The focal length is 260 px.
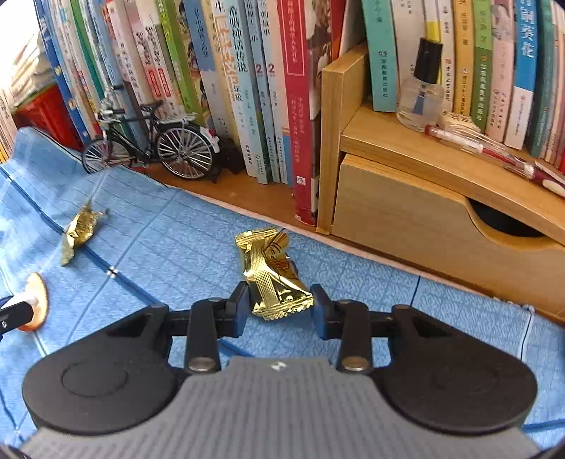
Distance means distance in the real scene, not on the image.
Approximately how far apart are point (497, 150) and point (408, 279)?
0.106 metres

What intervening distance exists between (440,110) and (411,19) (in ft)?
0.221

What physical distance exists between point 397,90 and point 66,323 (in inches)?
12.02

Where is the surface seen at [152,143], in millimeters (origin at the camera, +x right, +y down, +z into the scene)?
(-143, -93, 260)

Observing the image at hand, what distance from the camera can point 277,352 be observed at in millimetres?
140

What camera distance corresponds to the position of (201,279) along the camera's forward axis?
0.173 meters

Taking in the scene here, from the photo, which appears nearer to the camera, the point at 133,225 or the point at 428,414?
the point at 428,414

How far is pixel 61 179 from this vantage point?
0.263 m

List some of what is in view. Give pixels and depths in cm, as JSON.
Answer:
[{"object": "gold wrapper", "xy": [271, 274], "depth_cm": 13.5}]

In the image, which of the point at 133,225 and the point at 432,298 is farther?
the point at 133,225

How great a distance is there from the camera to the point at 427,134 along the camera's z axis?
0.143 m

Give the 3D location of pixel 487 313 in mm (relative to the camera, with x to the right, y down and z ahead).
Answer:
(139, 58, 130)

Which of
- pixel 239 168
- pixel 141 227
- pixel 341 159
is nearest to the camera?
pixel 341 159

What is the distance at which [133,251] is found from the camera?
0.189 m

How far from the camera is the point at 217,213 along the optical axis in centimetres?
20.7

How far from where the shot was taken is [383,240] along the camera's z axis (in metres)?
0.185

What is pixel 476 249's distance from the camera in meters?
0.151

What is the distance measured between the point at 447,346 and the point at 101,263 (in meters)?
0.235
